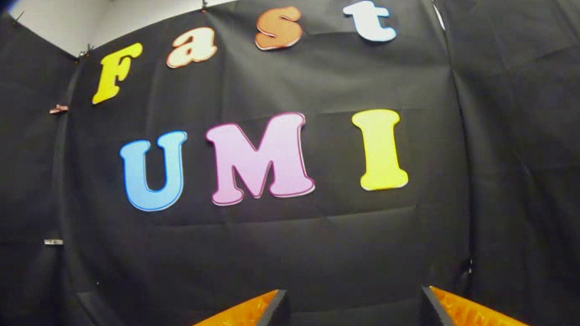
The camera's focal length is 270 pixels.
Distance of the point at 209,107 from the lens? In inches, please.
roughly 37.8 inches

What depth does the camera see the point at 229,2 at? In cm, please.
roughly 108.0 centimetres

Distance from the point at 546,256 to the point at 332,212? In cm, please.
roughly 66.6 centimetres

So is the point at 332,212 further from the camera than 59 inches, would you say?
no

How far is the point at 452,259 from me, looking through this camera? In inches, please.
roughly 29.3 inches

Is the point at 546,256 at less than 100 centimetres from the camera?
yes

